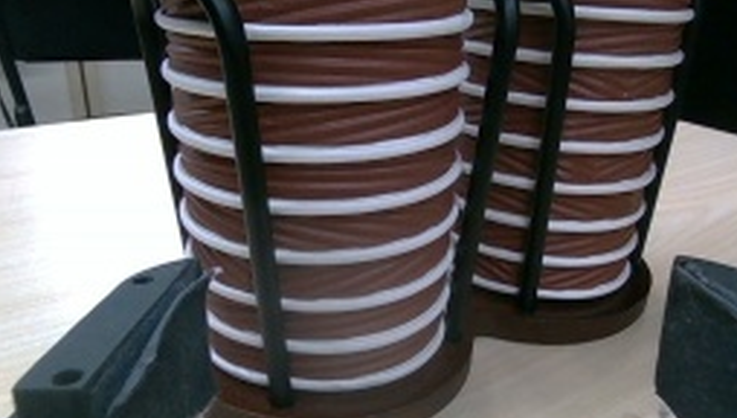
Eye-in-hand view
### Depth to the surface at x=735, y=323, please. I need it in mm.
About 81 mm from the camera.

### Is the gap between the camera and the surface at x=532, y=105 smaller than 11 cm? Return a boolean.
false

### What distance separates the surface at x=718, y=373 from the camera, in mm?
Approximately 84 mm.

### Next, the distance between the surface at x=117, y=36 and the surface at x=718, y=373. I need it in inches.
About 43.4 in apart.

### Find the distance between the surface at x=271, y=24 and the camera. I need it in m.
It's about 0.145 m away.

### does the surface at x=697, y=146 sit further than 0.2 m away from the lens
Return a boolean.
true

